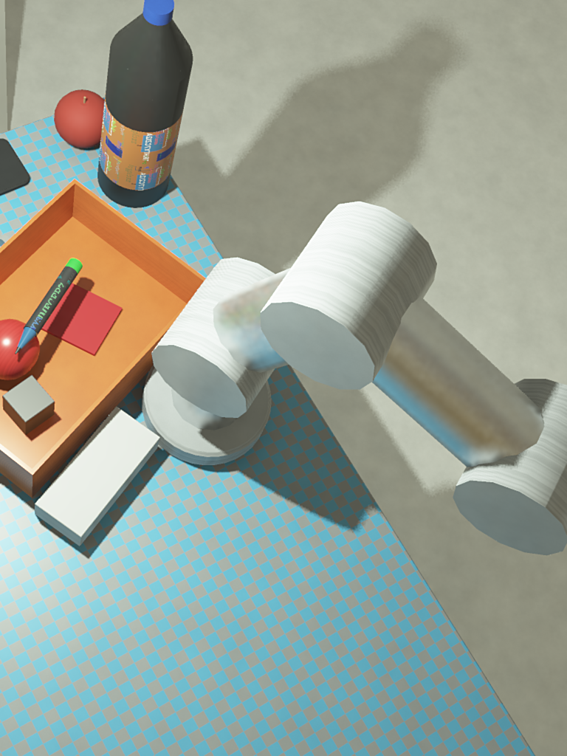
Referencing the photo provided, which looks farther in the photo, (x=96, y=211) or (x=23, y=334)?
(x=96, y=211)

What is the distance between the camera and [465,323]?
2158 mm

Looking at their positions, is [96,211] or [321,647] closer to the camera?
[321,647]

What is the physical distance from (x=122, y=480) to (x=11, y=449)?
129mm

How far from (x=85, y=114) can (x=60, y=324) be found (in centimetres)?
26.1

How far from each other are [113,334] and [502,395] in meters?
0.52

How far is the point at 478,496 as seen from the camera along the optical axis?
40.45 inches

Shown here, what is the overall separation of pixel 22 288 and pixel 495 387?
0.60 meters

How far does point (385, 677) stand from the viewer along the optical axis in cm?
123.9

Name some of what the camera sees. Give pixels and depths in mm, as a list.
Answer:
- tile (82, 319): 1330 mm
- bottle (143, 106): 1234 mm

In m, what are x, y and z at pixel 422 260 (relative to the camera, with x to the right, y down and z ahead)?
(0.117, -0.099, 0.976)

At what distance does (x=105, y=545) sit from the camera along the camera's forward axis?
1236 millimetres

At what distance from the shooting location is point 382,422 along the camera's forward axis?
6.690 feet

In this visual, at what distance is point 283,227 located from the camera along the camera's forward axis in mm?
2165

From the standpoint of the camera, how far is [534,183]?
7.633 ft

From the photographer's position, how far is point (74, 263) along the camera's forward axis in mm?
1289

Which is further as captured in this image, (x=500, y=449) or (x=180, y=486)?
(x=180, y=486)

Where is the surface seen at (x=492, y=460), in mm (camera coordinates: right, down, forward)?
(182, 72, 1009)
